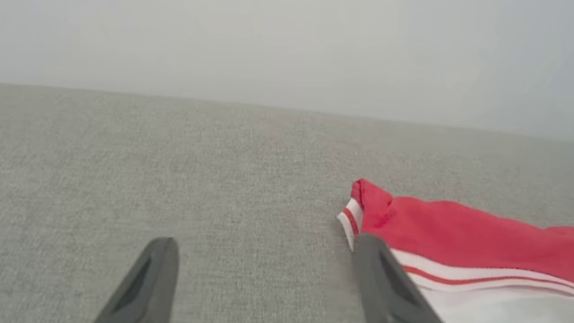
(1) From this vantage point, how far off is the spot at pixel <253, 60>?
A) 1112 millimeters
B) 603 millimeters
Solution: B
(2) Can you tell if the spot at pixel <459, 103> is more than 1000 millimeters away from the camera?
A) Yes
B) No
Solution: B
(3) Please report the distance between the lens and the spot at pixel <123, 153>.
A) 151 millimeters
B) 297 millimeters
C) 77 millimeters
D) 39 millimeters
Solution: B
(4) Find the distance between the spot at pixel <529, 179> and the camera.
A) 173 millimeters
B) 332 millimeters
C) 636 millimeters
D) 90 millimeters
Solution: B
